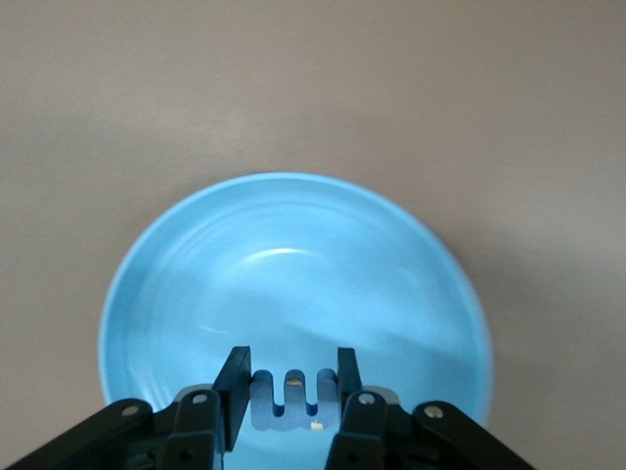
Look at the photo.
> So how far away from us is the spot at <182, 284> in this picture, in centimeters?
Its depth is about 20.6 centimeters.
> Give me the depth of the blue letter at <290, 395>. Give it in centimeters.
Around 13.8 centimeters.
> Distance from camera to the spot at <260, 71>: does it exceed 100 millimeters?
Yes.
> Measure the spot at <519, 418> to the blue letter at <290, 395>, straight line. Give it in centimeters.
Estimated: 14.5 centimeters.
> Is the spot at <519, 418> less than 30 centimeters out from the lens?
Yes.
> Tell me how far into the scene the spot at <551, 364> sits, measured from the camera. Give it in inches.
I'd say 8.0 inches.
